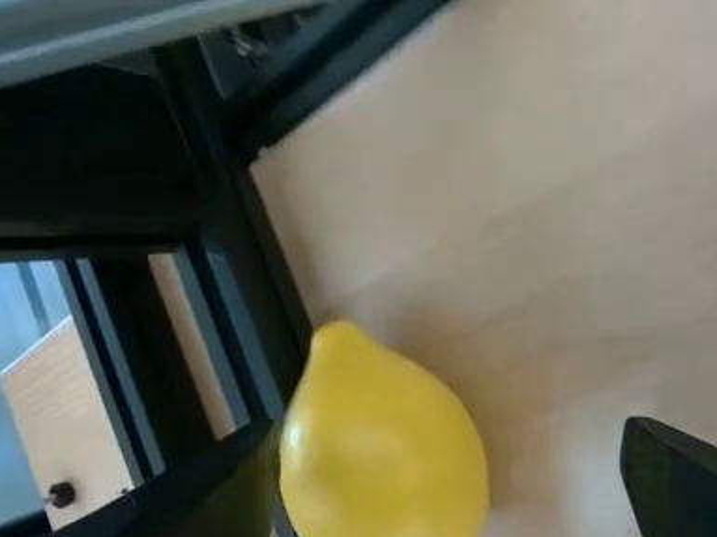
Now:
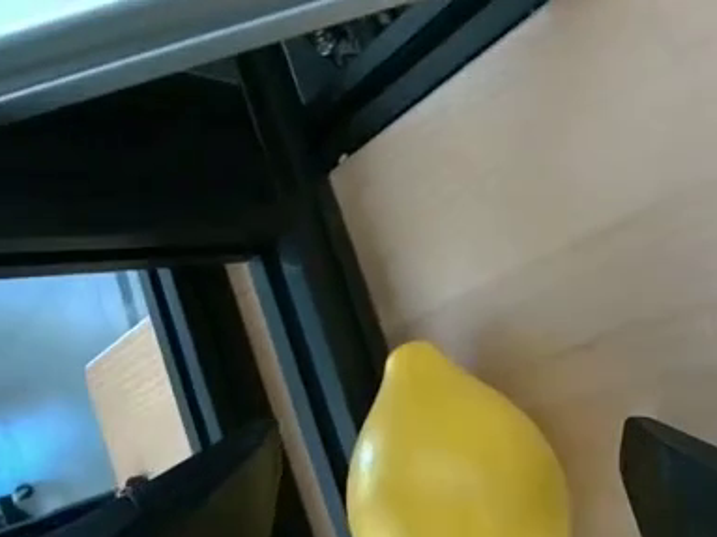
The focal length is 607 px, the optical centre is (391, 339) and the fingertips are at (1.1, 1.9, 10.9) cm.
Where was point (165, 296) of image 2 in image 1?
[86, 290]
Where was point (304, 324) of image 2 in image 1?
[232, 316]
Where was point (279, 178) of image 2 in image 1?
[200, 169]
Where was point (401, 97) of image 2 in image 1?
[318, 91]
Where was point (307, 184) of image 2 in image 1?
[228, 174]
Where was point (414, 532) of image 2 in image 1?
[345, 501]
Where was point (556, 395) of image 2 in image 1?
[474, 367]
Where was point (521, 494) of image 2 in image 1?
[444, 462]
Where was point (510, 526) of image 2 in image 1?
[434, 491]
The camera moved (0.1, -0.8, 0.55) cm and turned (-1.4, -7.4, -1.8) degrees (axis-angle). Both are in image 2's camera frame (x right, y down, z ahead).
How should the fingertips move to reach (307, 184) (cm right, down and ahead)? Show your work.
Match in image 1: (228, 174)
Lens distortion: small
Without the rotation = (228, 174) rotated by (1.4, 7.4, 1.8) degrees = (314, 159)
Disparity in y = 159 − 184 = -25 px
Pixels from centre = 159 − 339 = -180 px
Depth = (focal length × move down − pixels from centre × move ahead) / disparity = (607 × (-0.8) − (-180) × 0.55) / (-25) = (-485.6 − (-99)) / (-25) = -386.6 / (-25) = 15.5 cm
Right of the camera = (x − centre x) × depth / focal length = (307 − 391) × 15.5 / 607 = -2.1 cm
Down from the camera = (y − centre y) × depth / focal length = (184 − 339) × 15.5 / 607 = -4.0 cm
From the fingertips = (right, down, depth) − fingertips = (-2.1, -4.0, 15.5) − (1.1, 1.9, 10.9) = (-3.2, -5.9, 4.6) cm
Is that point where the fingertips would close? no
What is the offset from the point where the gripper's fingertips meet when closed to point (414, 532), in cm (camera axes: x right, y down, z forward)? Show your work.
Match in image 1: (345, 501)
Lens distortion: small
Without the rotation = (345, 501) rotated by (1.4, 7.4, 1.8) degrees = (419, 485)
Disparity in y = 485 − 532 = -47 px
Pixels from centre = 485 − 339 = 146 px
Depth = (focal length × move down − pixels from centre × move ahead) / disparity = (607 × (-0.8) − 146 × 0.55) / (-47) = (-485.6 − 80.3) / (-47) = -565.9 / (-47) = 12.0 cm
Right of the camera = (x − centre x) × depth / focal length = (414 − 391) × 12.0 / 607 = 0.5 cm
Down from the camera = (y − centre y) × depth / focal length = (532 − 339) × 12.0 / 607 = 3.8 cm
From the fingertips = (right, down, depth) − fingertips = (0.5, 3.8, 12.0) − (1.1, 1.9, 10.9) = (-0.6, 1.9, 1.1) cm
Is that point where the fingertips would close? no
